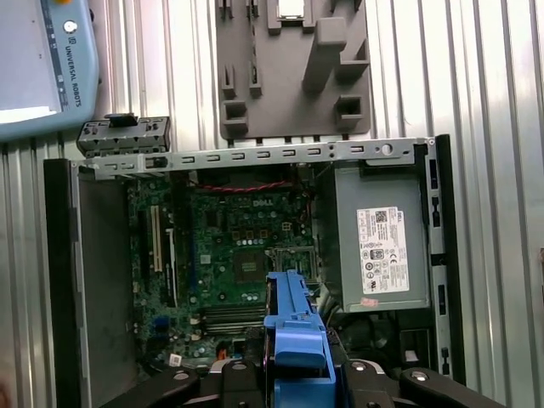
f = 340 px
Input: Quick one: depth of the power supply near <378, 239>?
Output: approx. 306 millimetres
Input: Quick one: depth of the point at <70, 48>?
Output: approx. 431 millimetres
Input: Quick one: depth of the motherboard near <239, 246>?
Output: approx. 446 millimetres
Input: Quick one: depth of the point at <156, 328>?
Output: approx. 439 millimetres
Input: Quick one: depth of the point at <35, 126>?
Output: approx. 437 millimetres
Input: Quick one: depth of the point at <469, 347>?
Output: approx. 462 millimetres
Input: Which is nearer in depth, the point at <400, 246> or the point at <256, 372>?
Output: the point at <256, 372>
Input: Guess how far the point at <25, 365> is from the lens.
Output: approx. 463 millimetres
